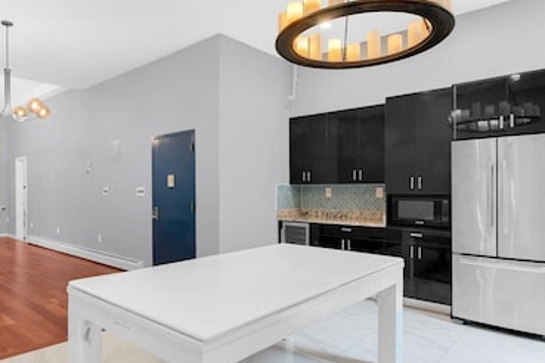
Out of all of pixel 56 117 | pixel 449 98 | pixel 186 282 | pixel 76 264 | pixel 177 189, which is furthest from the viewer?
pixel 56 117

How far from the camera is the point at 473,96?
152 inches

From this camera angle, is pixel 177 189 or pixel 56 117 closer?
pixel 177 189

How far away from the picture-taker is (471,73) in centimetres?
413

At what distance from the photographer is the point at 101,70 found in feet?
18.1

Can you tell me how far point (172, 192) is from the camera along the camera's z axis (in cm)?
489

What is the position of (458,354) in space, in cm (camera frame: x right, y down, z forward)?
(138, 133, 311)

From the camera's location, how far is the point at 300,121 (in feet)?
17.3

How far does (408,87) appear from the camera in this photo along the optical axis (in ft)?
14.7

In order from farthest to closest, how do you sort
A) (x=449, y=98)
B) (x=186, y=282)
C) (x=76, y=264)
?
1. (x=76, y=264)
2. (x=449, y=98)
3. (x=186, y=282)

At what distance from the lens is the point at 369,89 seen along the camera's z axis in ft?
15.6

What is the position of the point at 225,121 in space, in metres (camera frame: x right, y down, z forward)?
(-0.57, -0.68, 4.44)

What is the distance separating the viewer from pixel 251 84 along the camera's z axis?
4.84 metres

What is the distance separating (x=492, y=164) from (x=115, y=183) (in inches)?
191

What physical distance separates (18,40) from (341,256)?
4348 mm

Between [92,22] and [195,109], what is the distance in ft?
4.71

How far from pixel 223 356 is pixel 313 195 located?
4.21 metres

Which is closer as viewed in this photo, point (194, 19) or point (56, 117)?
point (194, 19)

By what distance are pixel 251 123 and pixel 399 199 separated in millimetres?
1902

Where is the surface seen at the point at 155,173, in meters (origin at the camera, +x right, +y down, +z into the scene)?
(-1.62, -0.11, 5.14)

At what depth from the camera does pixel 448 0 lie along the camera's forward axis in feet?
6.76

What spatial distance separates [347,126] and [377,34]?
2211 mm
